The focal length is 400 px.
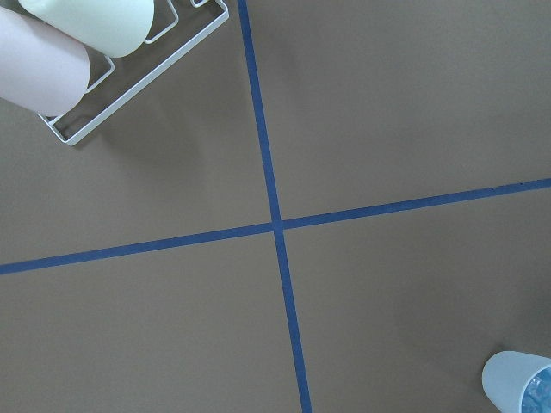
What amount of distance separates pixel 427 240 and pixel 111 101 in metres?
0.37

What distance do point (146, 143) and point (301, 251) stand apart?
7.96 inches

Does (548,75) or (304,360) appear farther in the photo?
(548,75)

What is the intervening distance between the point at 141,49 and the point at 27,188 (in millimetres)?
193

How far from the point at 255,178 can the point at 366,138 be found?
0.416ft

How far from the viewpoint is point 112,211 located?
1.389ft

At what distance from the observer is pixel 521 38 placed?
44.2 centimetres

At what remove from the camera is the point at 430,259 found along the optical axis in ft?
1.38

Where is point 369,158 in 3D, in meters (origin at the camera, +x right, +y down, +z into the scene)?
(0.100, -0.054, 0.429)

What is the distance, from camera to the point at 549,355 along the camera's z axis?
0.41 m

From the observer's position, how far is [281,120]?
433 mm

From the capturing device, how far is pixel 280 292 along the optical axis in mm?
416

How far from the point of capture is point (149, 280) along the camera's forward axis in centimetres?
41.7

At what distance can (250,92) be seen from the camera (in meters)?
0.43

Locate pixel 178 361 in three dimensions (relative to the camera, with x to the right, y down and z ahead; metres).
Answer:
(-0.100, 0.157, 0.409)

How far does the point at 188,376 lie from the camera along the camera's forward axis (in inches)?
16.07

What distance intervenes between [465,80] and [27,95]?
1.395 feet

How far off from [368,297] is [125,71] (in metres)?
0.35

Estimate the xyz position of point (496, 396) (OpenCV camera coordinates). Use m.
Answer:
(0.205, 0.174, 0.370)
